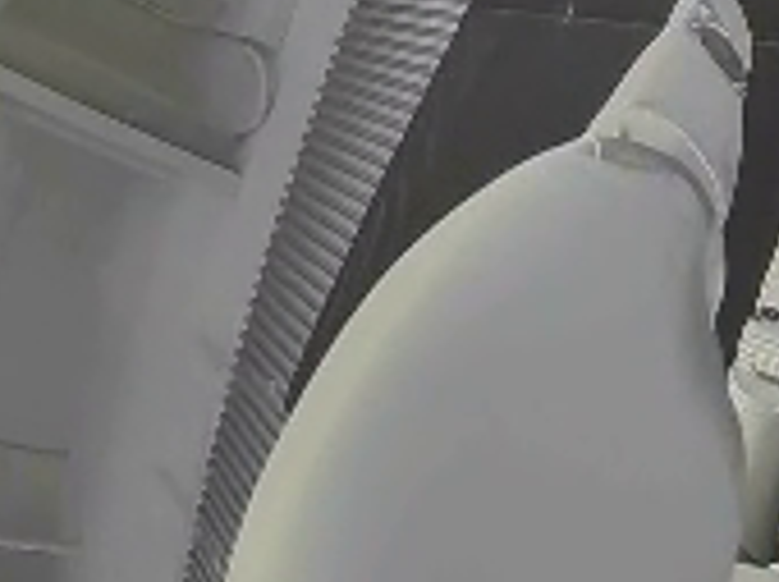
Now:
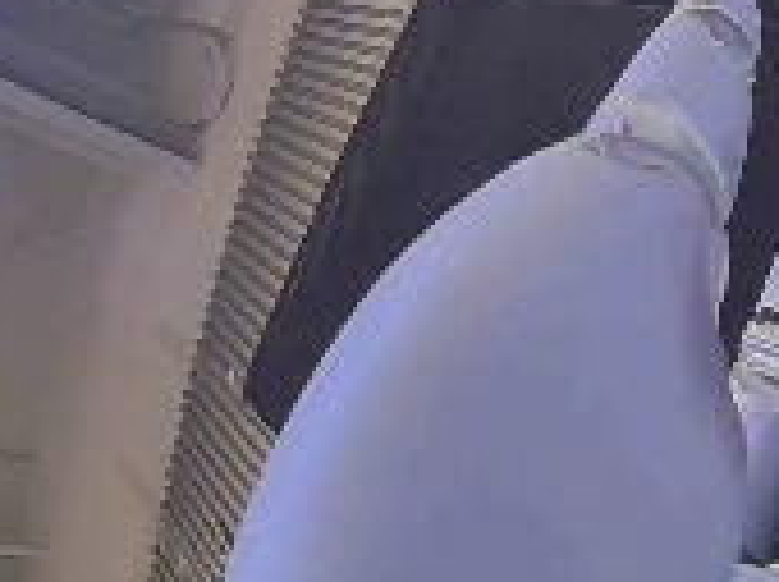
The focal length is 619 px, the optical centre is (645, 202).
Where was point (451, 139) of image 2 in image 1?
[495, 160]
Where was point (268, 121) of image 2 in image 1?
[310, 134]
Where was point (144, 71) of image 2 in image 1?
[186, 81]
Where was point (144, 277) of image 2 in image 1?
[184, 284]
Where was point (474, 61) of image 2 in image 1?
[518, 83]
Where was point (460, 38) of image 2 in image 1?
[504, 59]
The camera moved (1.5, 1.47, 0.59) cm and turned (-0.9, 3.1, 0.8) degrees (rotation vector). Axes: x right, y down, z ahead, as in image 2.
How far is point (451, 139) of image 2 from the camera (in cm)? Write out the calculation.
In image 1: (495, 160)
Lens distortion: too large to triangulate
Depth ≈ 101.7 cm
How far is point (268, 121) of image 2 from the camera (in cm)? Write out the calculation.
In image 1: (310, 134)
Lens distortion: too large to triangulate
Depth ≈ 144.2 cm
